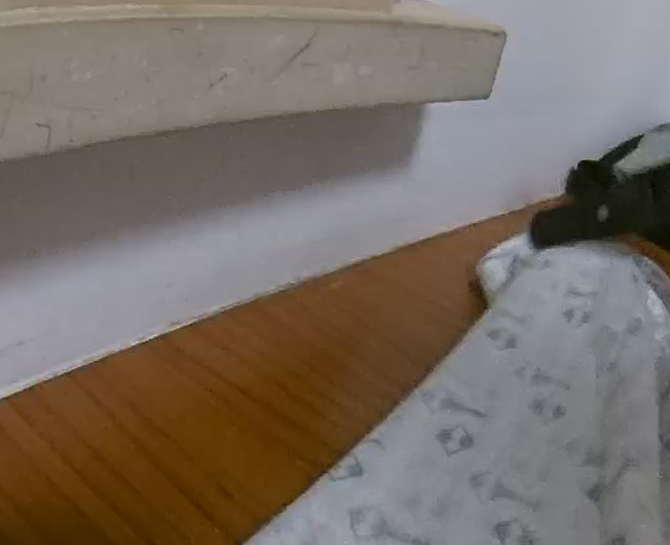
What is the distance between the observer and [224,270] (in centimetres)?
25.4

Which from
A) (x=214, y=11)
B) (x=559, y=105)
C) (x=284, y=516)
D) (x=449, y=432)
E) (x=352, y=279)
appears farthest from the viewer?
(x=559, y=105)

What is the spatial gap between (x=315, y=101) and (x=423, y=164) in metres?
0.15

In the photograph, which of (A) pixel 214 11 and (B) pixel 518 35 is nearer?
(A) pixel 214 11

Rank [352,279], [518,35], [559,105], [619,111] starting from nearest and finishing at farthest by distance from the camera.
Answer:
[352,279]
[518,35]
[559,105]
[619,111]

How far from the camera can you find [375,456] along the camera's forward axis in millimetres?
195

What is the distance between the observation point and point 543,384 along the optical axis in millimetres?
235

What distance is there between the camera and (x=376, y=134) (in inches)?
11.46

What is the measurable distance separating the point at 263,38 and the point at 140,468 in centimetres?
10.9

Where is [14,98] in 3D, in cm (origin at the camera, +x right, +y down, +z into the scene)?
(-5.3, -3.1, 12.0)

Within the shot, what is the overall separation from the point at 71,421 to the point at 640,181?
0.20 meters

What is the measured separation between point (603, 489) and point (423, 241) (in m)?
0.18

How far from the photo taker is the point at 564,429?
21.8cm

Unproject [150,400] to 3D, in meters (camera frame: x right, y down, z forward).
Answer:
(-0.052, 0.036, 0.211)

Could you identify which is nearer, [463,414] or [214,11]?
[214,11]

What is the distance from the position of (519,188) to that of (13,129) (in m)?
0.35

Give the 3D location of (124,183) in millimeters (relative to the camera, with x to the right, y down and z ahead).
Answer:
(-56, -25, 201)

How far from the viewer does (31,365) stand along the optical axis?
0.655 feet

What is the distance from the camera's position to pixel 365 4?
0.676 ft

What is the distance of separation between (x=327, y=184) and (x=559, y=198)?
10.22 inches

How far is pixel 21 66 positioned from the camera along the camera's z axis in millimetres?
119

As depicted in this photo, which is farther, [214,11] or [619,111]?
[619,111]

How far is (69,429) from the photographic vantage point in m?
0.19
